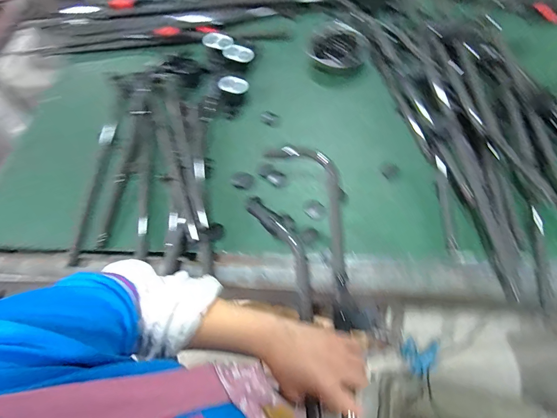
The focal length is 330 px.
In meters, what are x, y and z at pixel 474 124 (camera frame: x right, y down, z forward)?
(0.417, -0.180, 0.656)

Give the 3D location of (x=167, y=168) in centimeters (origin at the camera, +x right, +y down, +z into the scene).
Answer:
(-22.6, -8.3, 71.0)

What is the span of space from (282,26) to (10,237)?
86.4cm

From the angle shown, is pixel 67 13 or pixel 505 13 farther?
pixel 67 13

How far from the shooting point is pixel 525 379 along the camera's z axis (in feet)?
4.066

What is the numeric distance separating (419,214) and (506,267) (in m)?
0.176

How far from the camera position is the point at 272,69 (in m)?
0.880

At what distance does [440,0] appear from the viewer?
2.879 ft

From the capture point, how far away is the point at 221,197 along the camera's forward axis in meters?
0.700

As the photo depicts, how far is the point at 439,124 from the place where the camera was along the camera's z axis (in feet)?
2.094

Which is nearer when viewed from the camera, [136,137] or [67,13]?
[136,137]

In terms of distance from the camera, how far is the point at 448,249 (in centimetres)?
58.5

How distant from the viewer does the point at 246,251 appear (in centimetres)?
64.6

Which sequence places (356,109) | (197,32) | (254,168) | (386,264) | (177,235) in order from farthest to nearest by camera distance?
(197,32) → (356,109) → (254,168) → (177,235) → (386,264)

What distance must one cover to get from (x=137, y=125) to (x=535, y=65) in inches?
38.92

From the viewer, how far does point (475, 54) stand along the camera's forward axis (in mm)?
710

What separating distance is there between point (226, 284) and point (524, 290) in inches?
20.27

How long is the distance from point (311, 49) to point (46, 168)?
71.5 cm

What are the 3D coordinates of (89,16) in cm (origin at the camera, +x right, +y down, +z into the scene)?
(-54.1, -56.0, 102.5)

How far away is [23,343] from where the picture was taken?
0.234 metres

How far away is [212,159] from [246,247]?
0.235m

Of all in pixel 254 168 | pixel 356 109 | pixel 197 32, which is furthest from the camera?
pixel 197 32

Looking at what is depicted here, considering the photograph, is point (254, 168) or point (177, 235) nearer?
point (177, 235)
